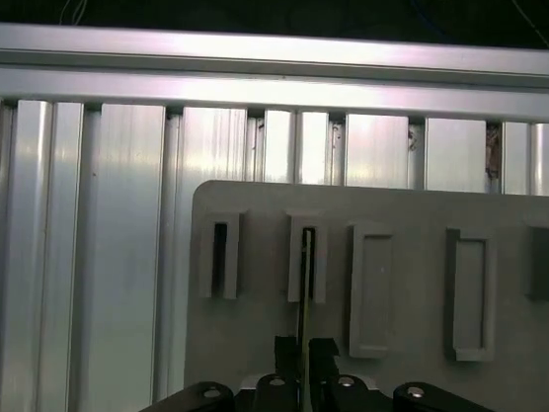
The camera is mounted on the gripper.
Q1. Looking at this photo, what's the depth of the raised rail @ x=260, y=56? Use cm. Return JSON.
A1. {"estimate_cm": 19.0}

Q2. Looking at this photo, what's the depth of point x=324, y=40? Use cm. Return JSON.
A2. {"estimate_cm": 19.1}

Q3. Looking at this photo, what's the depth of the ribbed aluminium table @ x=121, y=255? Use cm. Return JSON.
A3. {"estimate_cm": 18.8}

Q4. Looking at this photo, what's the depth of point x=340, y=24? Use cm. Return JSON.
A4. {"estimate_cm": 103.2}

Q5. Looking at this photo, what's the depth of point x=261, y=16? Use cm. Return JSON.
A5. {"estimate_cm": 102.8}

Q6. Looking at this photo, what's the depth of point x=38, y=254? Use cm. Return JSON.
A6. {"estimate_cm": 18.7}

